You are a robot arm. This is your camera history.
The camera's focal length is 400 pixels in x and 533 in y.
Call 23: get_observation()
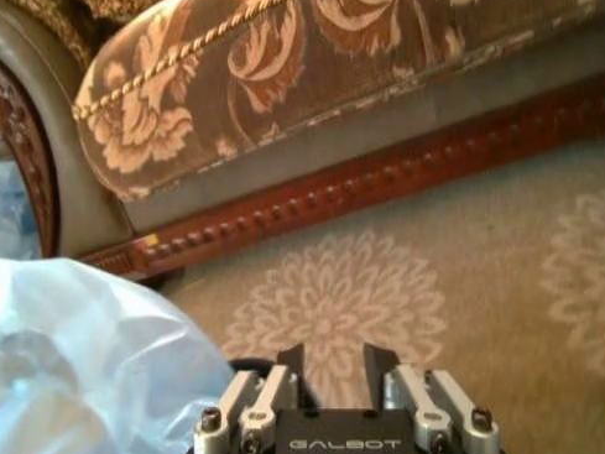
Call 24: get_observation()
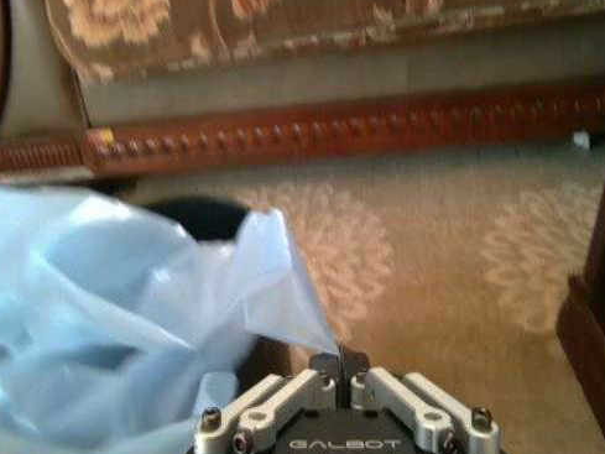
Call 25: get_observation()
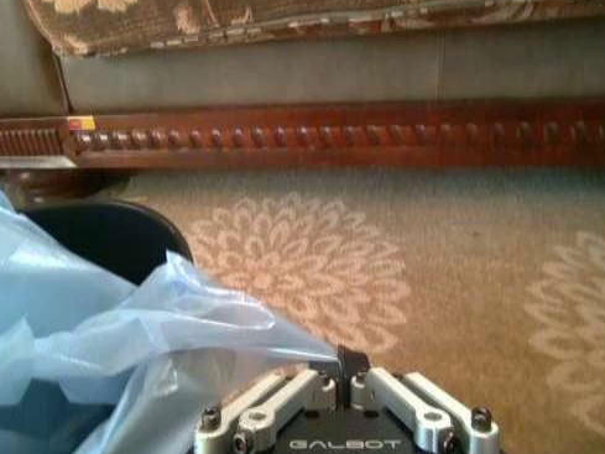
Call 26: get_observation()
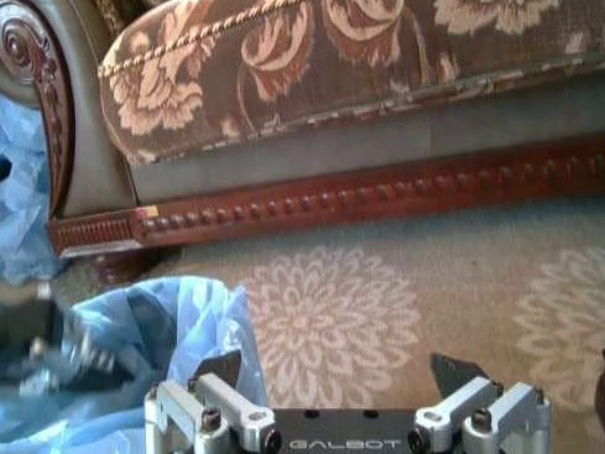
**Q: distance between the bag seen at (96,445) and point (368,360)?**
roughly 49.2cm

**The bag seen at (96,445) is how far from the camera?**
roughly 24.9cm

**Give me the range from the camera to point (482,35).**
roughly 62.4cm

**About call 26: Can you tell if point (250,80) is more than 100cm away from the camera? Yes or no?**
no

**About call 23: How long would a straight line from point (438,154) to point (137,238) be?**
roughly 66.1cm

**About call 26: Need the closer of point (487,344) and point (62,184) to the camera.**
point (487,344)

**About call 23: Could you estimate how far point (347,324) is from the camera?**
roughly 75.5cm

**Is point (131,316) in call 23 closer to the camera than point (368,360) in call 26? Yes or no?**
yes

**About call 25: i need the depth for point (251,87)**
roughly 68.9cm

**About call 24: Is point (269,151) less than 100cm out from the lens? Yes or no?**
yes

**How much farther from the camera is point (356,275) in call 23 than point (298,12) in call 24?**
16.6cm

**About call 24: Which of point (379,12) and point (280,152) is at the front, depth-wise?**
point (379,12)

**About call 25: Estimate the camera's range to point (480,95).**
roughly 62.9cm

